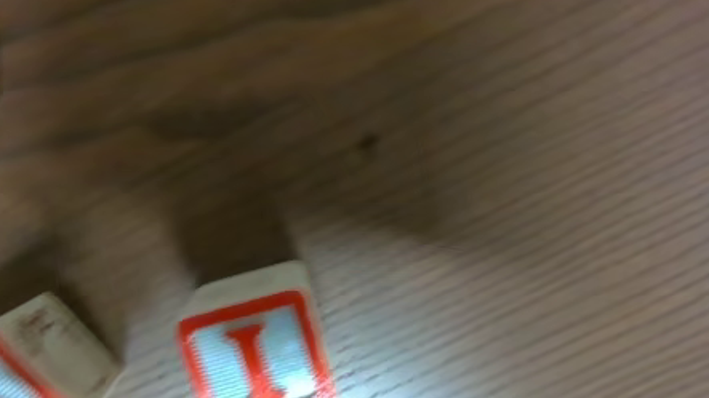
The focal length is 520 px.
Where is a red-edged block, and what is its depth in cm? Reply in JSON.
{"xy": [252, 346], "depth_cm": 11.1}
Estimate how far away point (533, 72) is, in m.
0.134
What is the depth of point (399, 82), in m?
0.132
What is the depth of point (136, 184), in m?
0.132
